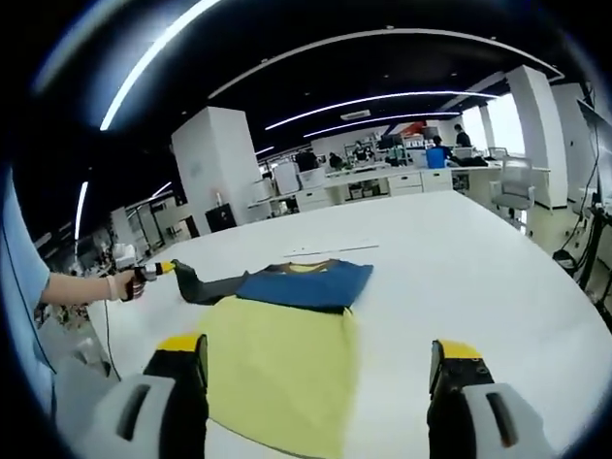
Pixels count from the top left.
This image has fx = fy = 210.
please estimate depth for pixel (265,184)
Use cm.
273.9 centimetres or so.
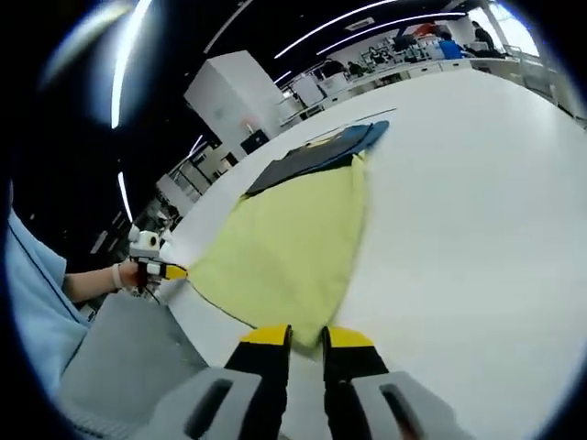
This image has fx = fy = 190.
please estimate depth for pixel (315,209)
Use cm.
22.4 centimetres or so.
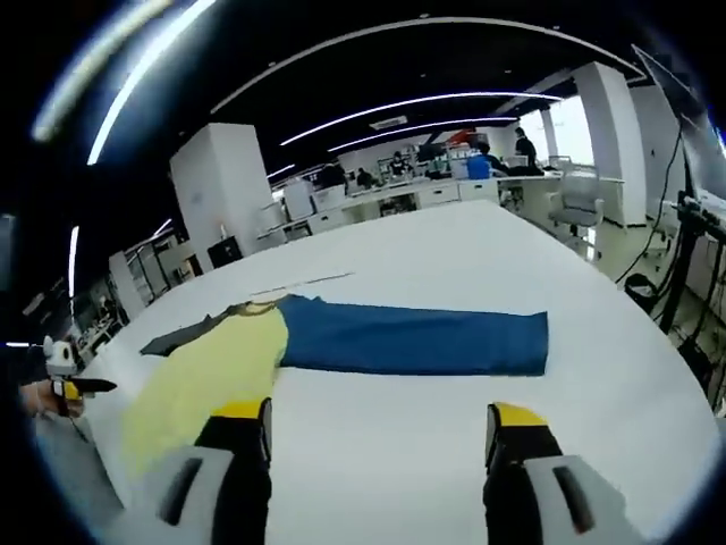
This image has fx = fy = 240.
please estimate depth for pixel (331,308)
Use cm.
37.8 centimetres or so.
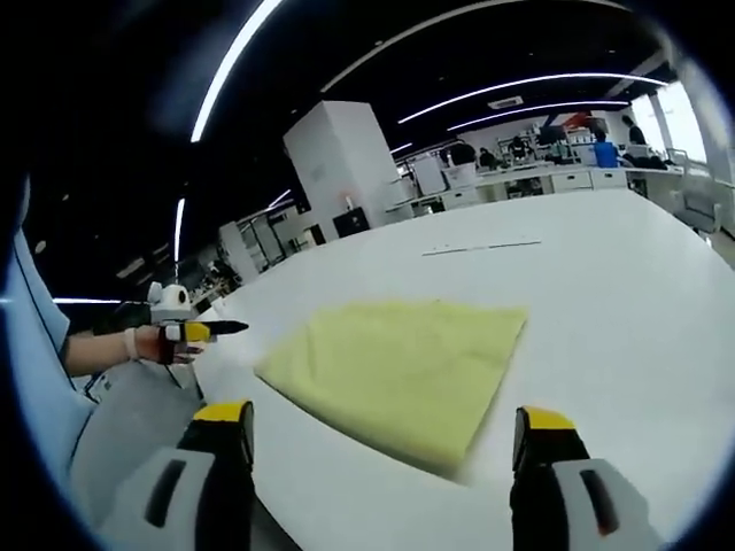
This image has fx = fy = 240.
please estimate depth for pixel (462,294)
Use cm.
34.9 centimetres or so.
